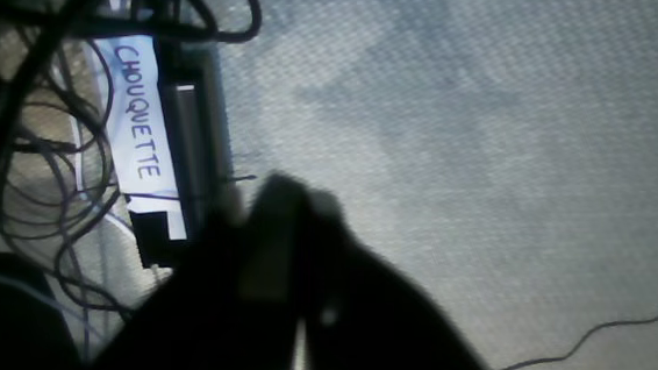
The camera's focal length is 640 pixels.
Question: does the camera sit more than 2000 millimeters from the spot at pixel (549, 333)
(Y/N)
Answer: N

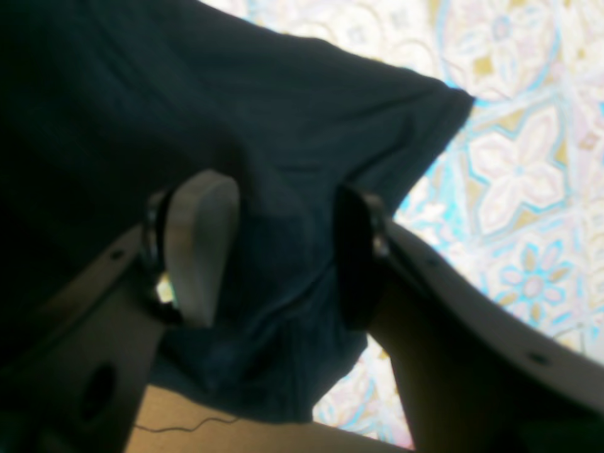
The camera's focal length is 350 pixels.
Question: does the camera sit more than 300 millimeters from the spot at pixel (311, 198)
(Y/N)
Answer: N

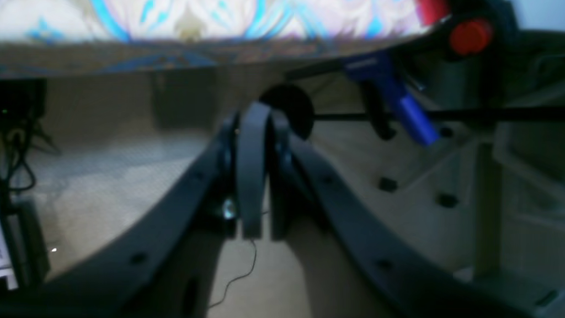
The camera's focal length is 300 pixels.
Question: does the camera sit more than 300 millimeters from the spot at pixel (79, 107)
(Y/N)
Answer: Y

